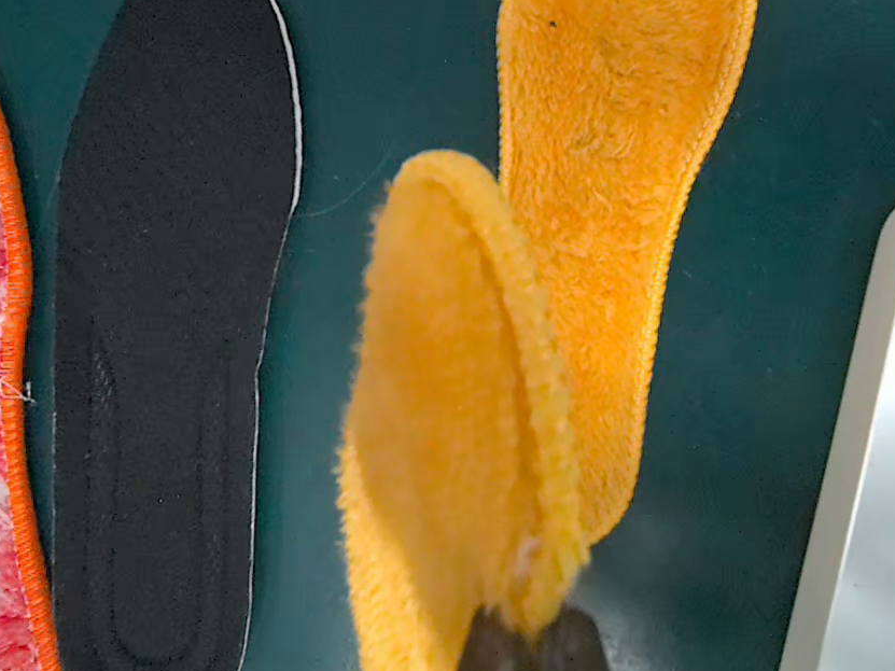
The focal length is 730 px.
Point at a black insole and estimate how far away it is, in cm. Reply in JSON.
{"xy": [185, 144], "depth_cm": 23.8}
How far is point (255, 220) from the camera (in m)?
0.24
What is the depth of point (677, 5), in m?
0.23
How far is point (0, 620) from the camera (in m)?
0.24
